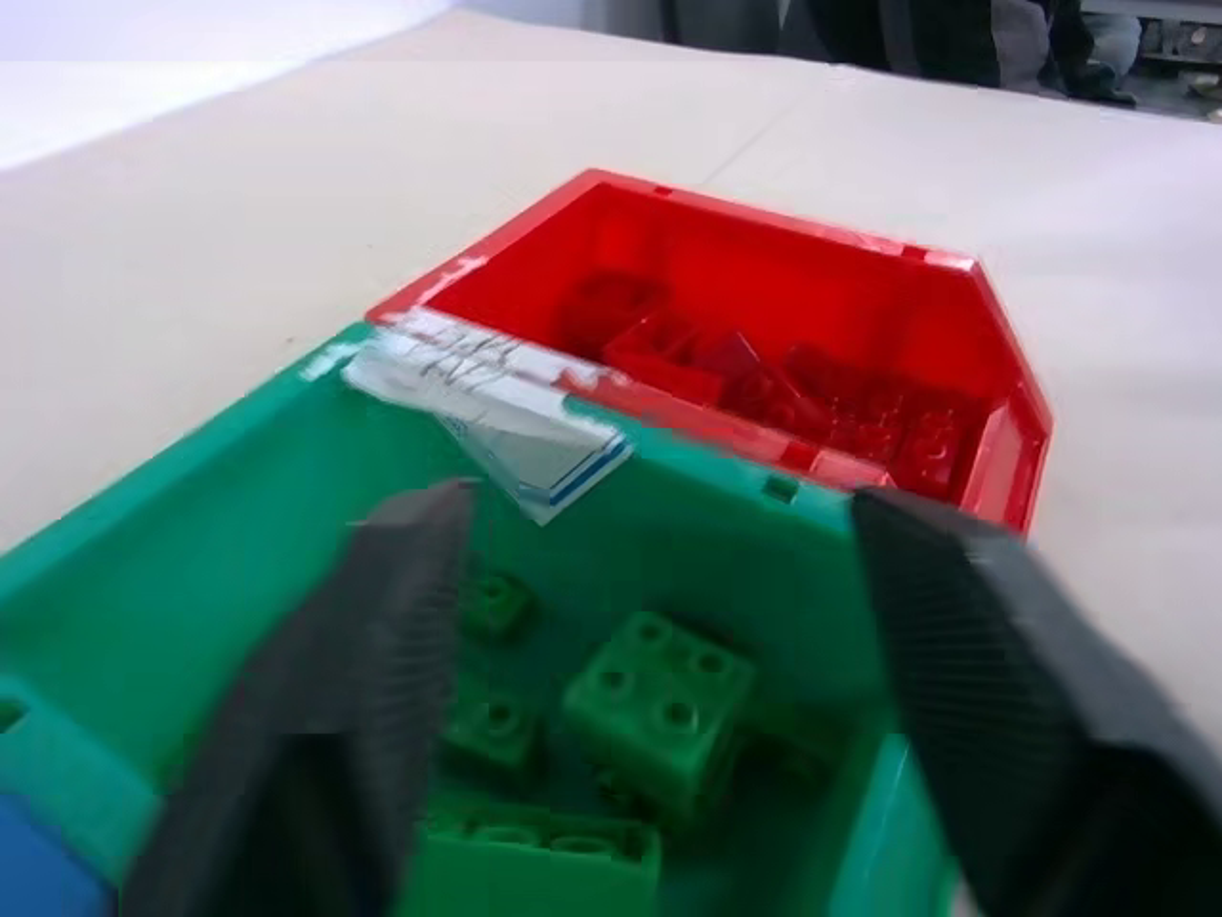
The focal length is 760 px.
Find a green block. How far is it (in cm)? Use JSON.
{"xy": [655, 707], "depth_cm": 16.4}
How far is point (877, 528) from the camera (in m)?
0.095
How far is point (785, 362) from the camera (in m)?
0.262
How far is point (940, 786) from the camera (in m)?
0.076
